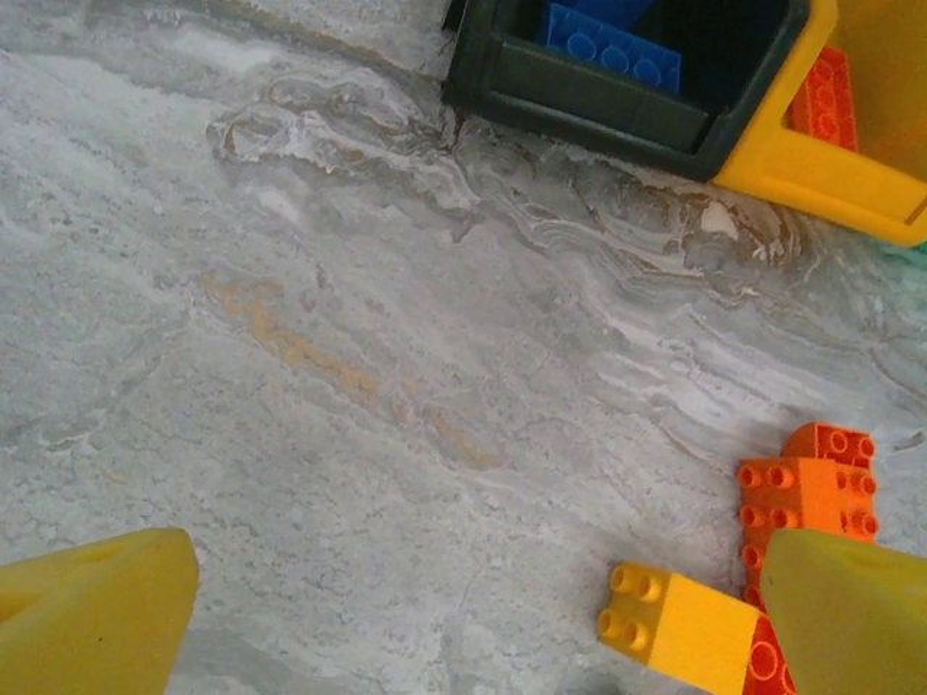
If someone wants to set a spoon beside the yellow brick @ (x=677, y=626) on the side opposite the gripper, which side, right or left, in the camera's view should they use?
Right.
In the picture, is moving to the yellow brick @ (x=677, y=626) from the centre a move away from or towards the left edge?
Away from.
